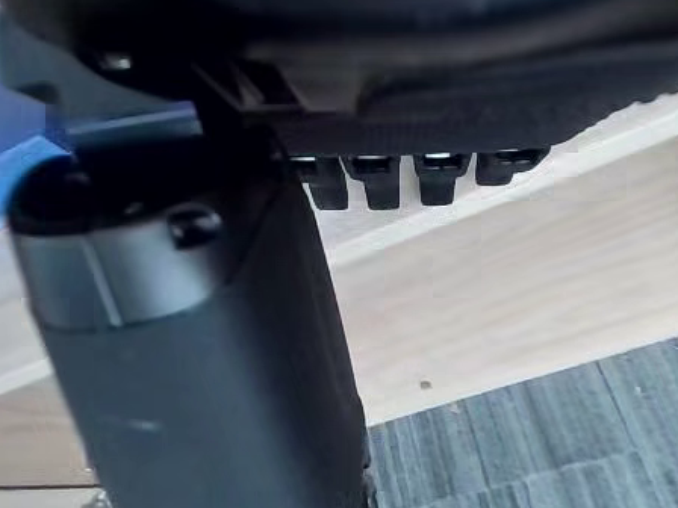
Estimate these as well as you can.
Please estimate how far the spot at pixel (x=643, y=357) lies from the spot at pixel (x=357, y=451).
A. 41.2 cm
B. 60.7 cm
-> B
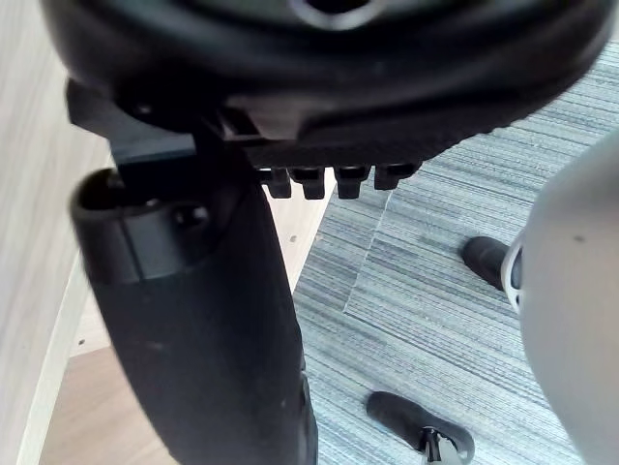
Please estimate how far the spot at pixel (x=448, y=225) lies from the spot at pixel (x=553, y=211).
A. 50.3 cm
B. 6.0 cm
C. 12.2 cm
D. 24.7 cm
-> A
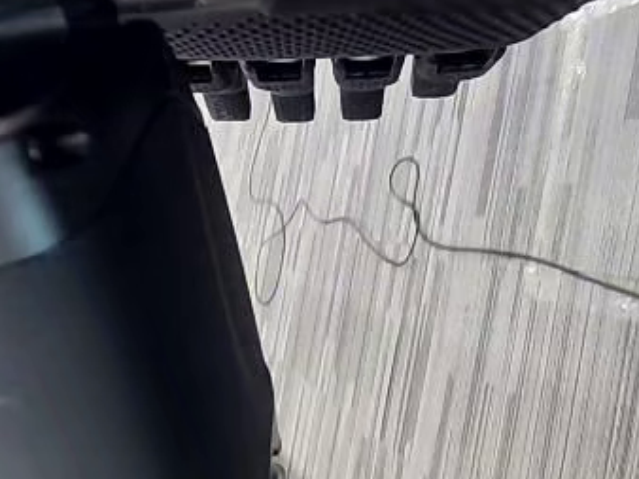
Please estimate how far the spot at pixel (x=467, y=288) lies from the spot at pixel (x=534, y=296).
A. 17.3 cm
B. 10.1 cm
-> A
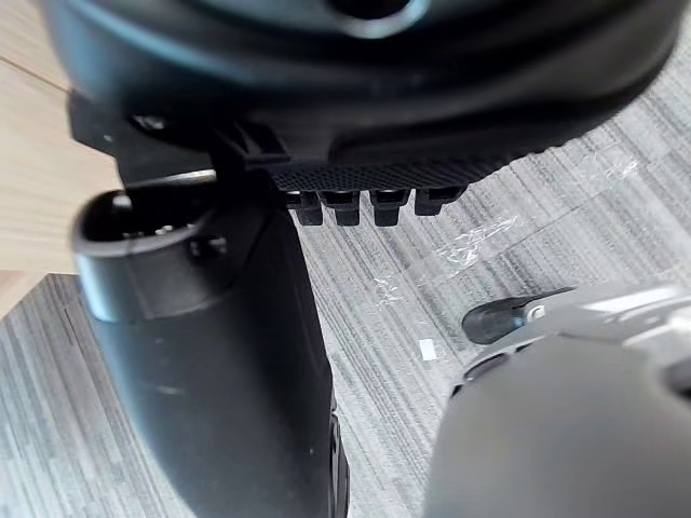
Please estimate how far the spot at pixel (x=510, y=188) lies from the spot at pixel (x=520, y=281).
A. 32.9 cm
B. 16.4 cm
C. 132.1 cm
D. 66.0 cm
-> B
